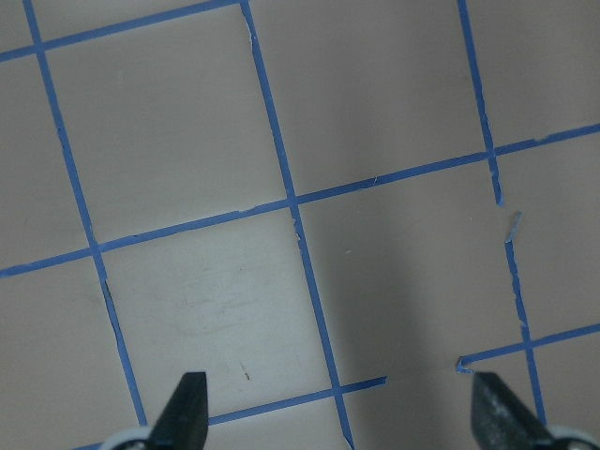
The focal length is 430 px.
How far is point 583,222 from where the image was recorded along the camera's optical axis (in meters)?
0.523

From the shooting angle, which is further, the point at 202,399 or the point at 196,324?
the point at 196,324

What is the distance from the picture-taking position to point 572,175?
0.518 meters

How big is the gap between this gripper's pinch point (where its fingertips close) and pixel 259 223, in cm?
36.6

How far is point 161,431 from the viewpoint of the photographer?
111mm

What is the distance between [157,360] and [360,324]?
0.822 ft

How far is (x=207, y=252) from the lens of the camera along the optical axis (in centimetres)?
51.8

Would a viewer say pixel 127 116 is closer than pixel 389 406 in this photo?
Yes

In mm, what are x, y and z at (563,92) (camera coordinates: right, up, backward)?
(306, 156, -510)

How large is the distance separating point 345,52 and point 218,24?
0.148 m

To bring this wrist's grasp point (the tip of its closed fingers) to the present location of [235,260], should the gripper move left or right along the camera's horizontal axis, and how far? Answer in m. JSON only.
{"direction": "left", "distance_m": 0.094}

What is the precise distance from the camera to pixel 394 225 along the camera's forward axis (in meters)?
0.519

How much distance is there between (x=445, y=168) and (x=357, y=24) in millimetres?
195

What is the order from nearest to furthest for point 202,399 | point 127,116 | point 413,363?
1. point 202,399
2. point 127,116
3. point 413,363

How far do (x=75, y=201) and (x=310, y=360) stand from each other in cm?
33.9

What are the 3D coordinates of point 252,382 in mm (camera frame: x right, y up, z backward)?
(-63, -195, -532)

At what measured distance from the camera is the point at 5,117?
0.499m

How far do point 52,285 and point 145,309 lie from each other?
0.373 feet

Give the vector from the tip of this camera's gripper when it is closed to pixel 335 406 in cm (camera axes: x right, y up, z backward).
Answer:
(2.6, -16.7, -37.7)

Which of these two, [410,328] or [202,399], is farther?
[410,328]

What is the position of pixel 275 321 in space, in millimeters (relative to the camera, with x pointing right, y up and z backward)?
(-35, -118, -526)

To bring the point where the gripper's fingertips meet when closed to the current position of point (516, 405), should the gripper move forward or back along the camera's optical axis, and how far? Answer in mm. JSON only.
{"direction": "back", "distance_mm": 39}

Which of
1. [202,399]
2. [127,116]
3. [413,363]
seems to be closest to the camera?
[202,399]

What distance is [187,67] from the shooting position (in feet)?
1.636

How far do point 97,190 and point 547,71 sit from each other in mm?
545

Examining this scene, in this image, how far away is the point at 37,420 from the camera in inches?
20.90

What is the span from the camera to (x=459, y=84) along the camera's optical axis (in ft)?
1.662
